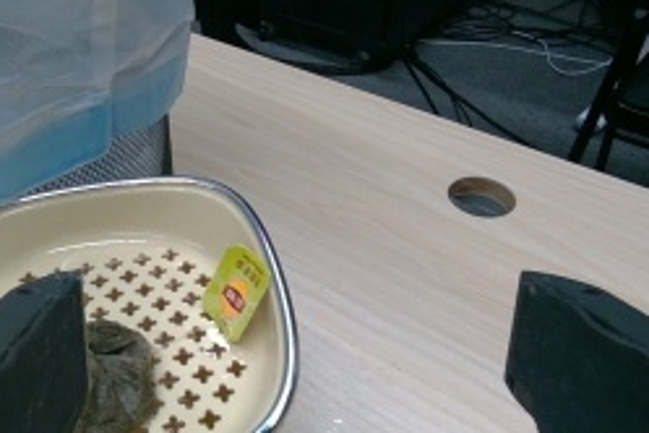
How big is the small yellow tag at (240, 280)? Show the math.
Actual span ≈ 3.1 cm
Endpoints: (217, 323), (255, 255)
Span in the image = √((255 - 217)² + (323 - 255)²) = 78 px
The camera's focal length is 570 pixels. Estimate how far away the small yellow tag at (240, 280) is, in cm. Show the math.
Depth = focal length × actual span / span in the image = 570 × 3.1 / 78 = 22.7 cm
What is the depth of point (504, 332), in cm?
33.9
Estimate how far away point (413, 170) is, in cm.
45.8
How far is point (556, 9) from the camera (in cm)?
212.9
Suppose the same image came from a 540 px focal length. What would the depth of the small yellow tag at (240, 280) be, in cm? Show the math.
Depth = focal length × actual span / span in the image = 540 × 3.1 / 78 = 21.5 cm
